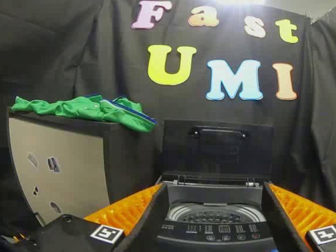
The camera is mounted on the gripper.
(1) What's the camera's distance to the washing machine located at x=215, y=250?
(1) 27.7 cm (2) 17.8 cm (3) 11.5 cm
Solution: 1
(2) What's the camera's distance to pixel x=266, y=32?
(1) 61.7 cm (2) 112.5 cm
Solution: 2
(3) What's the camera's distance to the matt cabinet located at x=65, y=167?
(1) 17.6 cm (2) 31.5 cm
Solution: 2
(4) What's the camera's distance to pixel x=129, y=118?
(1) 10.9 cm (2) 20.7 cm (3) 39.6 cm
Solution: 3
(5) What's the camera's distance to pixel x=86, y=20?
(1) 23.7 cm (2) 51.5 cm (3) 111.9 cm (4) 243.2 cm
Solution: 3
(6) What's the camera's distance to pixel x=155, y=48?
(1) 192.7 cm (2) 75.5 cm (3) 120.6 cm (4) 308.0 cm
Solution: 3
